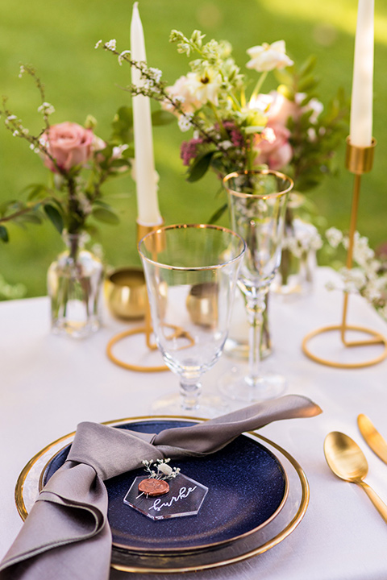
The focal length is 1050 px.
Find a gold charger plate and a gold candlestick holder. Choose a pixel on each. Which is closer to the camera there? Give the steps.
Gold charger plate: pixel (185, 559), depth ≈ 97.7 cm
Gold candlestick holder: pixel (137, 329), depth ≈ 142.1 cm
Compare the depths: 97.7 < 142.1
Closer to the camera: gold charger plate
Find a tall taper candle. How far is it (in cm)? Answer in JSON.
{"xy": [143, 134], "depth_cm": 128.8}
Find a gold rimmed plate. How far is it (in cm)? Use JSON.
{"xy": [222, 519], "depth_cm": 101.7}
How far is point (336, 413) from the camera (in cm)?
122.7
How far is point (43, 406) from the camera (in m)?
1.243
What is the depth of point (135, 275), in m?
1.483
